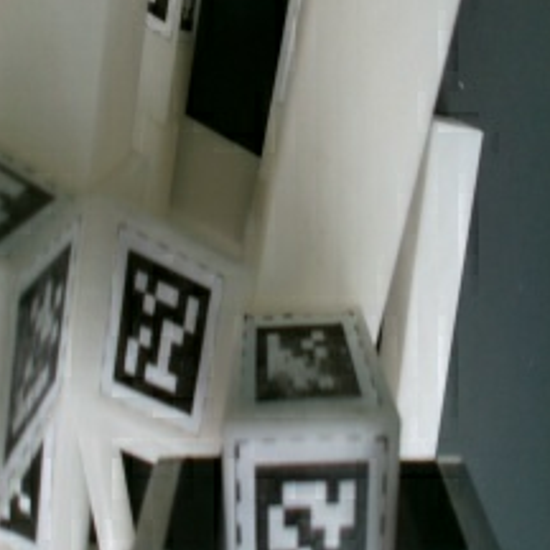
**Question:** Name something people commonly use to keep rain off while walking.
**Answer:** An umbrella

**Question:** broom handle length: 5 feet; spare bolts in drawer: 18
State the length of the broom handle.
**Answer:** 5 feet

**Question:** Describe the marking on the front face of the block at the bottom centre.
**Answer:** A black-and-white pixelated square tag

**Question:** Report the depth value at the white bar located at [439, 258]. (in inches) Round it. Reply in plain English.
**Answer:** Estimated at 7 inches.

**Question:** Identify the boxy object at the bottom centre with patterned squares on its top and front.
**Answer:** It is a pale block with square fiducial tags on its faces.

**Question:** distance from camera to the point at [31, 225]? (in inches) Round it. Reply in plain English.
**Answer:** Approximately 3 inches.

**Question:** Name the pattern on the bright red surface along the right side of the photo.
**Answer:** That surface is dark blue-grey, not red, and looks plain

